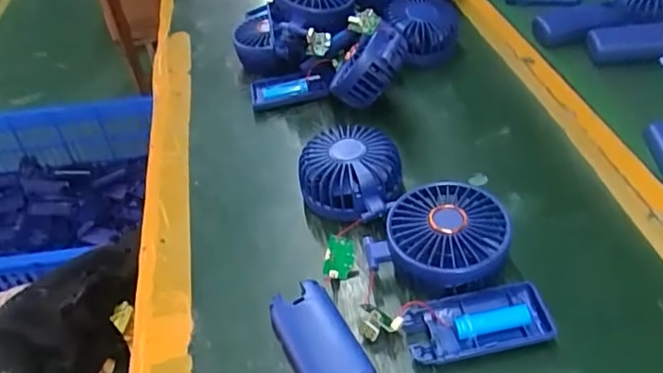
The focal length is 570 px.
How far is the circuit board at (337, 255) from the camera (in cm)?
43.3
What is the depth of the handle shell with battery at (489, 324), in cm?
38.0
